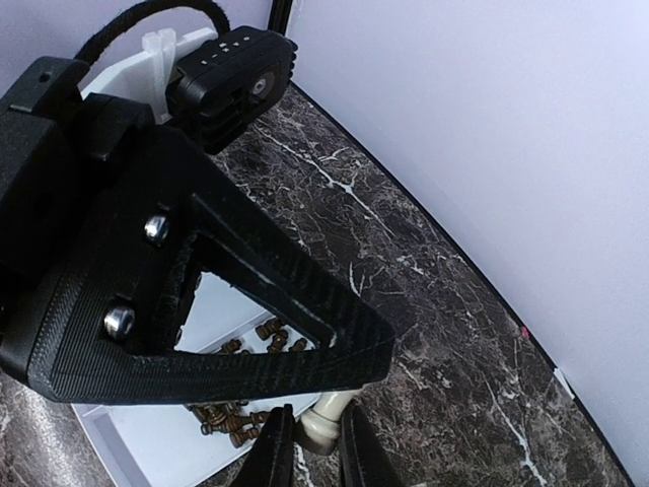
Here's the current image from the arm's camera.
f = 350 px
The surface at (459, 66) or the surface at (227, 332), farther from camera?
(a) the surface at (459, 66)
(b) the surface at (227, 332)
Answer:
(a) the surface at (459, 66)
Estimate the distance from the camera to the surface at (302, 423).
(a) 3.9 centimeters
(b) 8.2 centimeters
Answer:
(b) 8.2 centimeters
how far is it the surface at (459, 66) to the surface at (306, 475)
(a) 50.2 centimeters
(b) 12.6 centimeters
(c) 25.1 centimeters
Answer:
(a) 50.2 centimeters
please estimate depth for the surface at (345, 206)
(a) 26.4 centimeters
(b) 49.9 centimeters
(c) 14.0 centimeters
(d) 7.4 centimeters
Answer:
(b) 49.9 centimeters
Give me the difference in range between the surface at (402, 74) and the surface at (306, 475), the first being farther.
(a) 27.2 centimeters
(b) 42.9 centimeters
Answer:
(b) 42.9 centimeters
